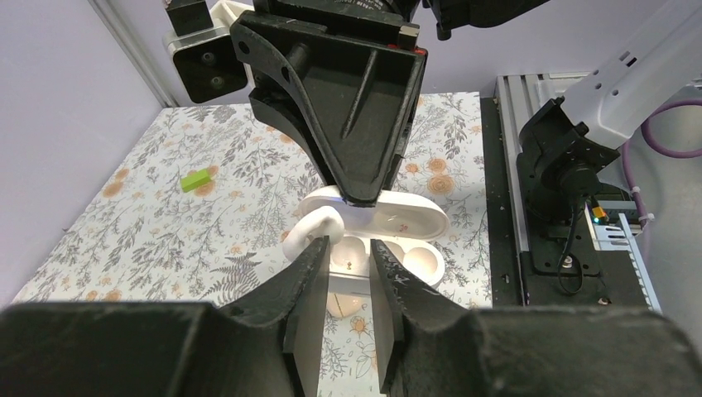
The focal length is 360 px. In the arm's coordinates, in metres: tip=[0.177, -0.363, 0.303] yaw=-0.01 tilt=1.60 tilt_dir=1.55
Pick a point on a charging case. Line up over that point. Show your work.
Charging case: pixel (406, 221)
Where the gripper would land: (350, 254)
Gap right in the image ~ 0.025 m
Gap up in the image ~ 0.011 m
Image right, in the arm's axes = (cos(yaw), sin(yaw)) = (cos(-0.01), sin(-0.01)) = (1.000, -0.010)
Image up, in the arm's axes = (-sin(yaw), cos(yaw)) = (0.010, 1.000)
Move = gap right * image right + gap up * image up = 0.025 * (1.000, -0.010) + 0.011 * (0.010, 1.000) = (0.025, 0.011) m
New position = tip + move = (0.177, -0.363) + (0.025, 0.011) = (0.202, -0.352) m
Distance to move = sqrt(0.025**2 + 0.011**2) = 0.027 m
Lined up to begin with (within 0.02 m)? 0.027 >= 0.02, so no
